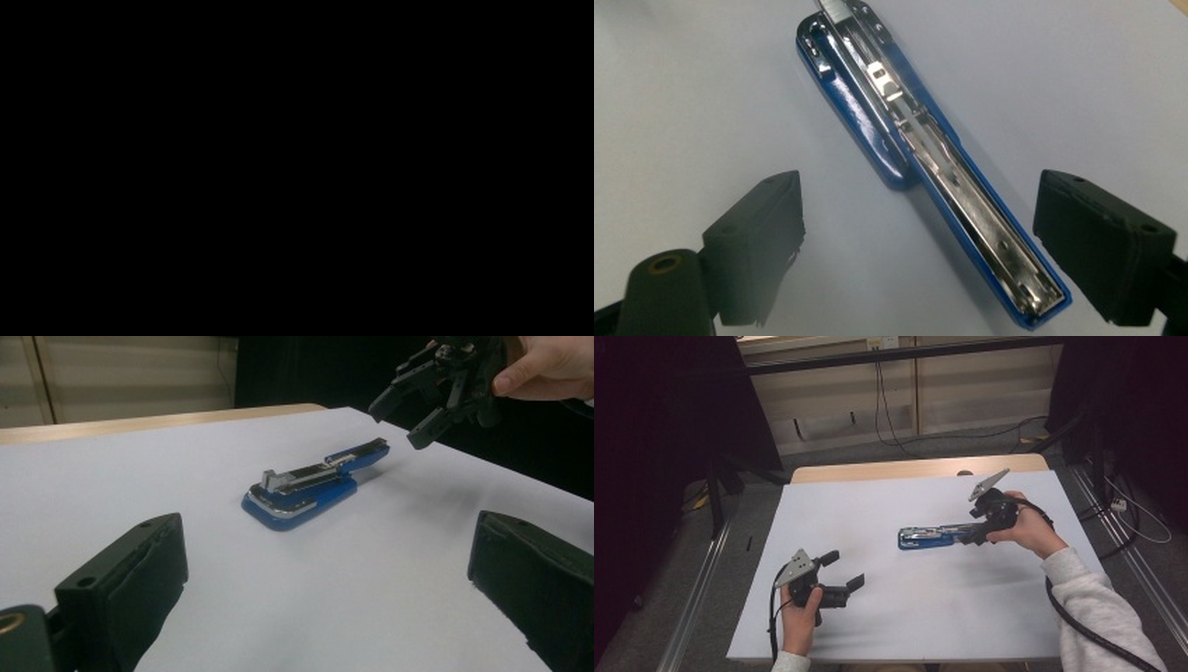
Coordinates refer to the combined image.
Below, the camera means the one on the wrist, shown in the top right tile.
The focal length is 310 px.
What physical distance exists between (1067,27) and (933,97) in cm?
10.8

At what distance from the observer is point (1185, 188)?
0.166 m

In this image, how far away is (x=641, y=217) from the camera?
6.83 inches

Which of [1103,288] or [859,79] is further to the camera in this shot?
[859,79]

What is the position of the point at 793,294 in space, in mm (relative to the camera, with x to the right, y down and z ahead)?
(-50, 66, 157)

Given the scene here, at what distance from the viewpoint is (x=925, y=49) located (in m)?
0.206

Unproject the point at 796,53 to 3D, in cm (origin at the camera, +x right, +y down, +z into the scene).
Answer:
(-6.5, -7.9, 21.0)

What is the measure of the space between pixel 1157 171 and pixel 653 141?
0.986ft

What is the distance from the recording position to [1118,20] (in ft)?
0.676

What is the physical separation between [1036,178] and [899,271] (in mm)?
92

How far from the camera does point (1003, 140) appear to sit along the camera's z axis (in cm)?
18.0

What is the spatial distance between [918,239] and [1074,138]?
11.0 centimetres

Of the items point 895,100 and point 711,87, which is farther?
point 711,87

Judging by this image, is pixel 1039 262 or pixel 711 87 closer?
pixel 1039 262

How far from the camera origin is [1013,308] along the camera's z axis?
122 mm

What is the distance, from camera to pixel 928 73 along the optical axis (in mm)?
199

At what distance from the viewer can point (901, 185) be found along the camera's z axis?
16.5 cm
